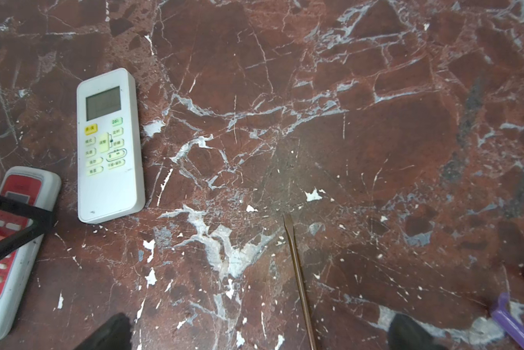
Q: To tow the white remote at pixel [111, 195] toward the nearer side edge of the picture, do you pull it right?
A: no
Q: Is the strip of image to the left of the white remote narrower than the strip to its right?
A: yes
